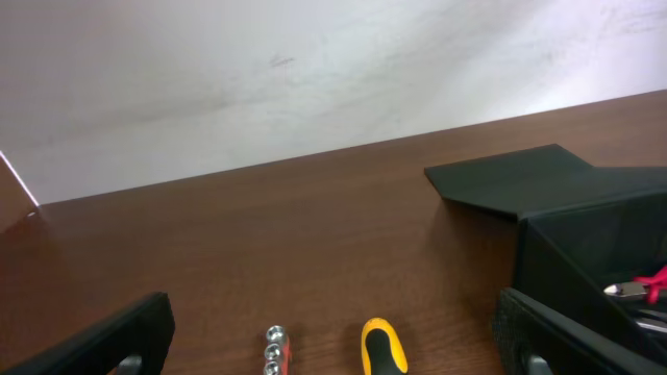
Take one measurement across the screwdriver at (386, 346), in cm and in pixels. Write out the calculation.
Physical size ≈ 2.8 cm
Endpoints: (362, 346), (401, 346)
Size in the image = 401 - 362 = 39 px
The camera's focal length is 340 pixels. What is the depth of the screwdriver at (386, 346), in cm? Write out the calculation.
Distance = focal length · physical size / size in the image = 340 · 2.8 / 39 = 24.4 cm
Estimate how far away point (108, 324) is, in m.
0.072
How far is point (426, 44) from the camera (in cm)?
55.6
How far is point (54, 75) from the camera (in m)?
0.537
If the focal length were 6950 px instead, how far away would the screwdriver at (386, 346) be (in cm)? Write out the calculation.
Distance = focal length · physical size / size in the image = 6950 · 2.8 / 39 = 499.0 cm
